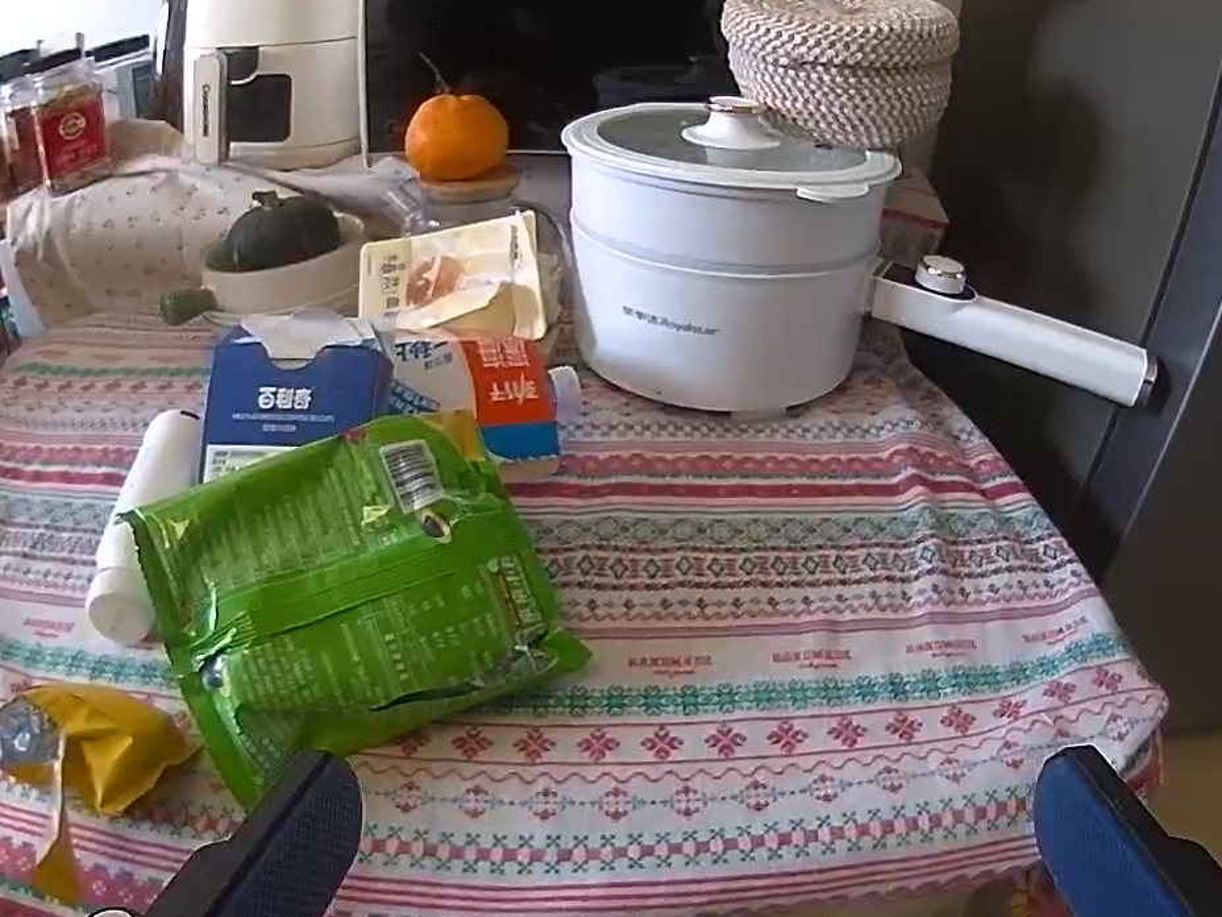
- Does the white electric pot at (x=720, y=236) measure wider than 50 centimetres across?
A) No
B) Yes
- A) No
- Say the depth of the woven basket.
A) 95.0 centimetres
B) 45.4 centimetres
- B) 45.4 centimetres
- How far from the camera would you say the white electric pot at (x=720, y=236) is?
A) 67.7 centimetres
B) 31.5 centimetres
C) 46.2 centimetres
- C) 46.2 centimetres
